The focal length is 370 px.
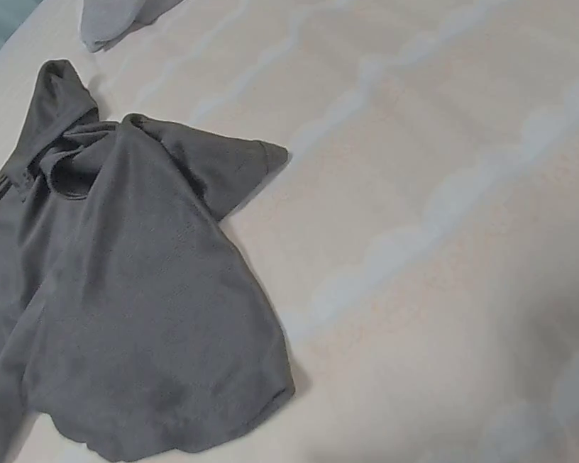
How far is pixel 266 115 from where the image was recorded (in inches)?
8.20

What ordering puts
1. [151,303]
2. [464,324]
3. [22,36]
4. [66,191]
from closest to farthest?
[464,324]
[151,303]
[66,191]
[22,36]

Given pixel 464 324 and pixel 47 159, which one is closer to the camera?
pixel 464 324

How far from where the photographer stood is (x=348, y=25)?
0.217 metres

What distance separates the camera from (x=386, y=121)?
0.174 metres

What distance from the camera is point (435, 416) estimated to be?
0.113m

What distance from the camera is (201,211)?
0.176 m

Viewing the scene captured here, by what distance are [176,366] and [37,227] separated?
19.8cm

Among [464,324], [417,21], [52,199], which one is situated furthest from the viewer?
[52,199]

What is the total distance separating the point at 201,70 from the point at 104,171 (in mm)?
113

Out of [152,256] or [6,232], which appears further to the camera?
[6,232]

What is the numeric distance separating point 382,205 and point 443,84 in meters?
0.069

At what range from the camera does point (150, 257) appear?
0.175 metres

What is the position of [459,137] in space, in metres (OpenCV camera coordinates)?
(0.071, -0.040, 0.156)

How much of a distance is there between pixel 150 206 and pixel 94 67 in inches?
11.18

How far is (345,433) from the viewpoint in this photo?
12.0 cm

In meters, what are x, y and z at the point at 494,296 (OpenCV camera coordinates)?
(0.071, 0.019, 0.124)

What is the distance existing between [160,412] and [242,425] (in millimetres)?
38

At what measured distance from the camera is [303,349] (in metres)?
0.140

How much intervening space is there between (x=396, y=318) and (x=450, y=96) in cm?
10.3

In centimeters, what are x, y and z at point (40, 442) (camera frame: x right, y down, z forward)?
(-14.8, 12.7, 16.5)

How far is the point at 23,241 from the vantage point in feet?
0.814
